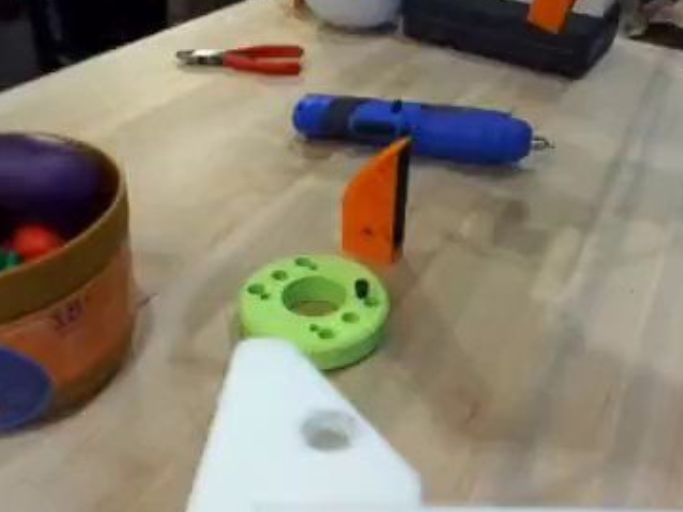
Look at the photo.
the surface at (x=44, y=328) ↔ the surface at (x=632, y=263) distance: 37.5 cm
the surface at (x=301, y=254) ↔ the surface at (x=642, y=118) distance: 41.7 cm
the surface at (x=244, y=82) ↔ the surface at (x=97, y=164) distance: 36.3 cm
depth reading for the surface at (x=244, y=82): 72.0 cm
